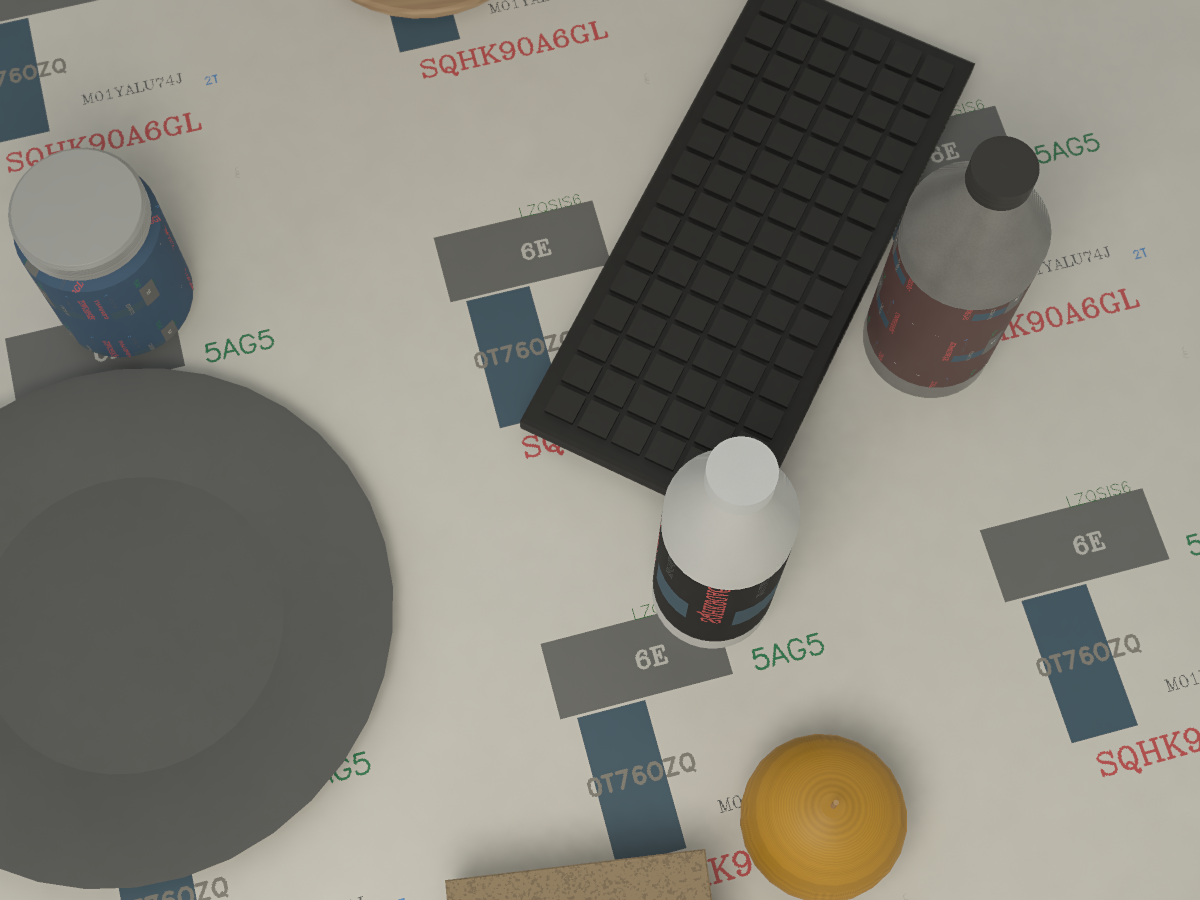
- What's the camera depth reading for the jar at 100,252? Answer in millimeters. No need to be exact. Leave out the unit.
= 873
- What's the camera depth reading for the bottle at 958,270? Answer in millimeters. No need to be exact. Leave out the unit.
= 838
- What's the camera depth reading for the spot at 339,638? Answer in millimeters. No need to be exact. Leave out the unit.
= 910
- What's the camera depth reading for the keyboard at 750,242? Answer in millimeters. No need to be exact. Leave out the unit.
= 983
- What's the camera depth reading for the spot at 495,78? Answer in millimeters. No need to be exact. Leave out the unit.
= 1030
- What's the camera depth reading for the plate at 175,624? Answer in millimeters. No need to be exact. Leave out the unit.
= 919
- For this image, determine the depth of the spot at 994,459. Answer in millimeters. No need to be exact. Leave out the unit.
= 958
